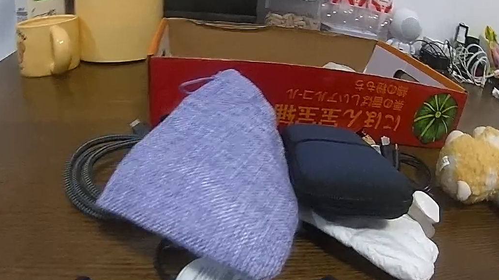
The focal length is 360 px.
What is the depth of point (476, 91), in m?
0.625
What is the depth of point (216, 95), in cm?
22.5
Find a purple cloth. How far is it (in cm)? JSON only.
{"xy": [209, 177], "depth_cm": 17.3}
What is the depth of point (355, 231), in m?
0.197
